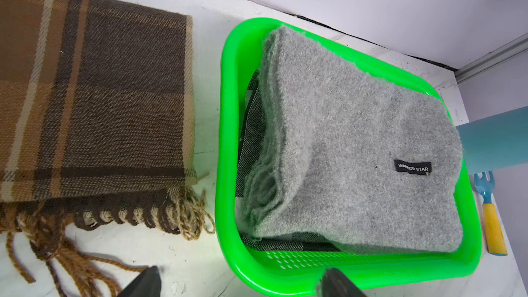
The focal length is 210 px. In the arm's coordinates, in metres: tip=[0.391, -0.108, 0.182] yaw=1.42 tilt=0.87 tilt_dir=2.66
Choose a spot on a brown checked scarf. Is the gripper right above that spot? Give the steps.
Brown checked scarf: pixel (75, 101)
Where the gripper would land: (197, 256)
Error right in the picture ≈ -0.133 m
Error up in the picture ≈ 0.137 m
Picture right, in the arm's axes = (cos(yaw), sin(yaw)) = (cos(1.42), sin(1.42)) = (0.150, 0.989)
Picture up, in the arm's axes = (-sin(yaw), cos(yaw)) = (-0.989, 0.150)
Move = error right * picture right + error up * picture up = -0.133 * (0.150, 0.989) + 0.137 * (-0.989, 0.150) = (-0.155, -0.111) m
Goal = tip + move = (0.391, -0.108) + (-0.155, -0.111) = (0.236, -0.219) m
Length of the move = sqrt((-0.155)^2 + (-0.111)^2) = 0.191 m
Lined up (within 0.02 m)? 0.191 >= 0.02, so no
